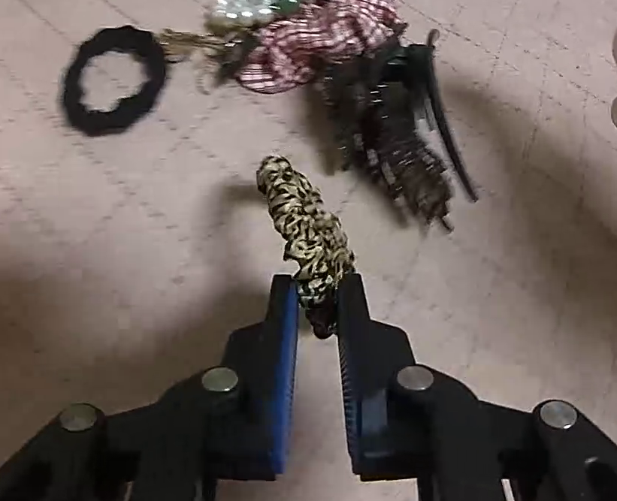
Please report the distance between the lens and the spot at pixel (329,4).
7.4 inches
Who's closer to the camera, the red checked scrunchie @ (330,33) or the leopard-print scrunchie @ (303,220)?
the leopard-print scrunchie
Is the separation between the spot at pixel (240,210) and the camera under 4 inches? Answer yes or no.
no
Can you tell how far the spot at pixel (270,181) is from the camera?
5.7 inches
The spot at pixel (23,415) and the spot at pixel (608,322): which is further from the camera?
the spot at pixel (608,322)
